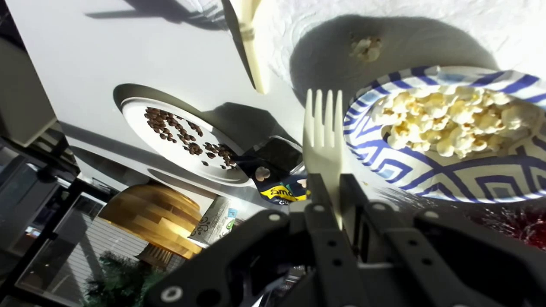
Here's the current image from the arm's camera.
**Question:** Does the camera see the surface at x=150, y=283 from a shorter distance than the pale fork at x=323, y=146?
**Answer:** No.

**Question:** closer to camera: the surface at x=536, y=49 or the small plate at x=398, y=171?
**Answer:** The surface at x=536, y=49.

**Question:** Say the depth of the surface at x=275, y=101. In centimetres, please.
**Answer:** Approx. 31.7 centimetres.

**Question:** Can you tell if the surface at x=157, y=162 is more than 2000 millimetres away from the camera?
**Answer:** No.

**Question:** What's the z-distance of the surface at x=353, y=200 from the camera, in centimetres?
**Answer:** Approx. 13.9 centimetres.

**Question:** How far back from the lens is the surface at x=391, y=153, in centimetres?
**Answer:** Approx. 27.8 centimetres.

